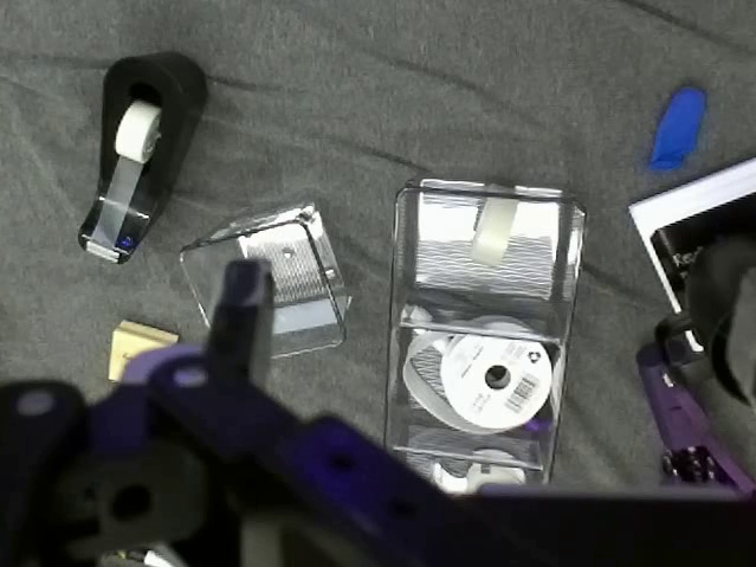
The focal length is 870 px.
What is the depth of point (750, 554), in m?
0.088
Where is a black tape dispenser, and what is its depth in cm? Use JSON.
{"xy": [153, 84], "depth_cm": 60.7}
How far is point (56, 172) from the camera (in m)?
0.715
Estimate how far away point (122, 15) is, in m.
0.655
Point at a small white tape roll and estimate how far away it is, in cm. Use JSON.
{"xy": [137, 135], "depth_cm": 62.0}
